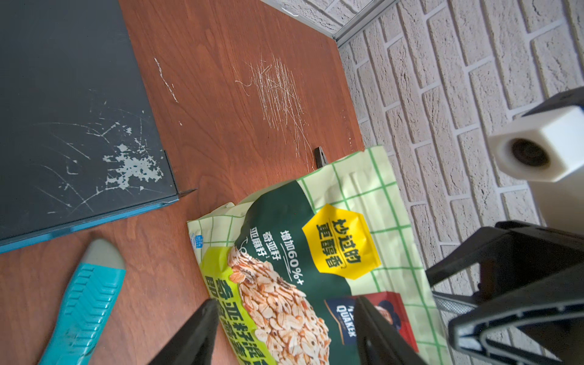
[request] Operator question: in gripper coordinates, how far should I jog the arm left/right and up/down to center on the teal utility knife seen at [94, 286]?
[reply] left by 161 millimetres / down by 57 millimetres
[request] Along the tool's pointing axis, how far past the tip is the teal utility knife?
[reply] 55 millimetres
